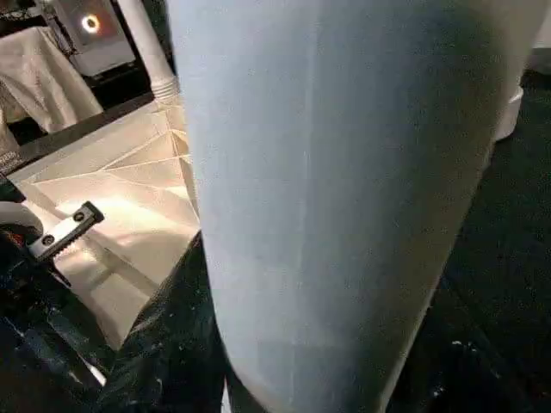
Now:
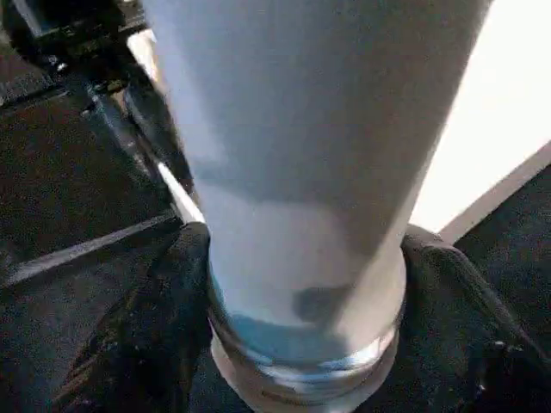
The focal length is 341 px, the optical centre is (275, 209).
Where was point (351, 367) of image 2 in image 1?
out of view
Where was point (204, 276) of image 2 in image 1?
on the gripper
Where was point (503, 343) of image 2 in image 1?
on the gripper
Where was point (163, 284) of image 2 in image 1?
on the gripper
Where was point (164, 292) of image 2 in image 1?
on the gripper
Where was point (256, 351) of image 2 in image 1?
out of view
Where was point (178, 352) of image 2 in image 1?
on the gripper
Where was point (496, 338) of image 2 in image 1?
on the gripper
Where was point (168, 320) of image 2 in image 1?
on the gripper
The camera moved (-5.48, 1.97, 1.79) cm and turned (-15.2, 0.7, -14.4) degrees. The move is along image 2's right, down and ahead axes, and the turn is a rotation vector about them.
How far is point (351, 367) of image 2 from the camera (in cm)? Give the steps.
Same point in image 1: out of view, so can't triangulate
Depth ≈ 8.2 cm
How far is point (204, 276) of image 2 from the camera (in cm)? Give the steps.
Same point in image 1: it moves with the camera, so can't triangulate
Depth ≈ 8.1 cm
